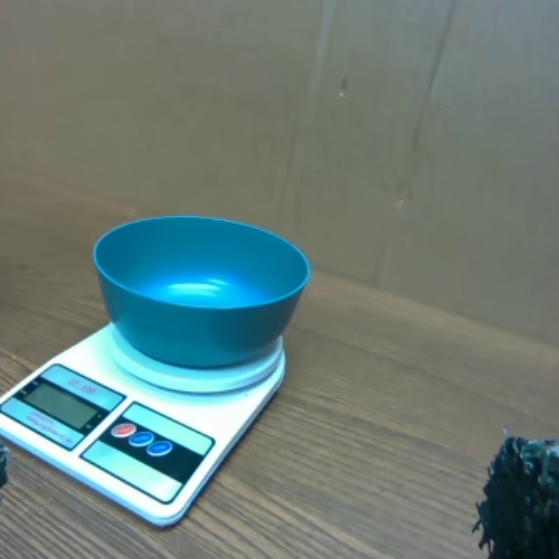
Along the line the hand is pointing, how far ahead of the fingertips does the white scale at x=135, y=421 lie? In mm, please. 193 mm.
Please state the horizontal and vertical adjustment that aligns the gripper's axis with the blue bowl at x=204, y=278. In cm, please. Left by 4.6 cm; down by 12.6 cm.
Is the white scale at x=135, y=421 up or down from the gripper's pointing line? Down.
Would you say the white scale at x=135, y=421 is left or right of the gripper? Left.
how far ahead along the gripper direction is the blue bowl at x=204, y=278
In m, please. 0.357 m.
